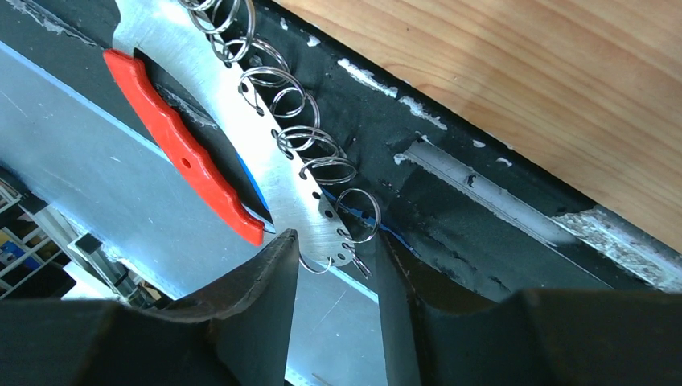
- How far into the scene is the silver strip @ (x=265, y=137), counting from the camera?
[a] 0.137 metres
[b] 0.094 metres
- a
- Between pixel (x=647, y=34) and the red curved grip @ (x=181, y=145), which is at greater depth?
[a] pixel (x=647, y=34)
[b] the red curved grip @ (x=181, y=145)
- b
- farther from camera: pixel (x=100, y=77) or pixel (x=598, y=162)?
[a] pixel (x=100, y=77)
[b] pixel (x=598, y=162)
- a
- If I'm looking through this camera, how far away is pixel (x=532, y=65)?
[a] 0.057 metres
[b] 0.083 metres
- b
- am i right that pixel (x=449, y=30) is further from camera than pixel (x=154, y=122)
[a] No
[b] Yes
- a
